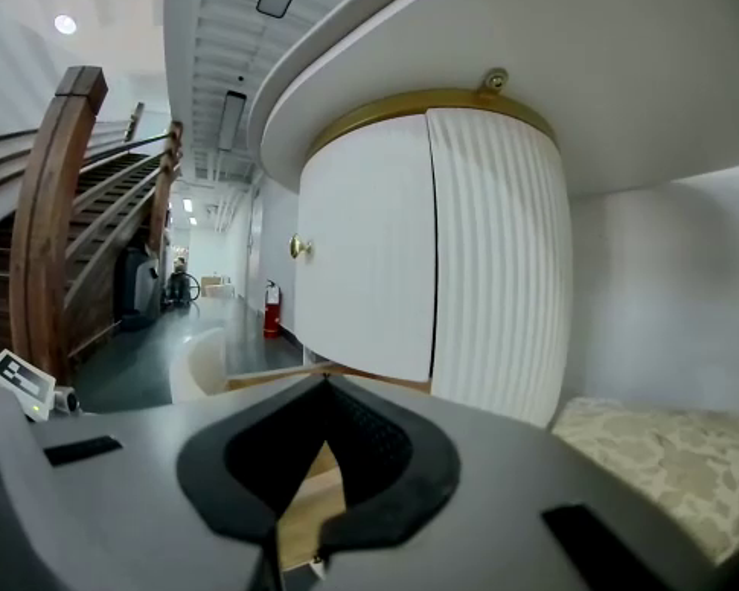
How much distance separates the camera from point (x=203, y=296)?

about 3.27 meters

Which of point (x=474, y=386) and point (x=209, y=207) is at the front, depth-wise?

point (x=474, y=386)

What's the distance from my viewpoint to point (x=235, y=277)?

about 3.54 meters

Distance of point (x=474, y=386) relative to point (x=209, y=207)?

about 4.47 meters

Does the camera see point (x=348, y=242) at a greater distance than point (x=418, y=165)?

yep

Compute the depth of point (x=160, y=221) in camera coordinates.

about 1.79 meters

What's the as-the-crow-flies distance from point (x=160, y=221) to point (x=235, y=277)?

about 1.81 meters

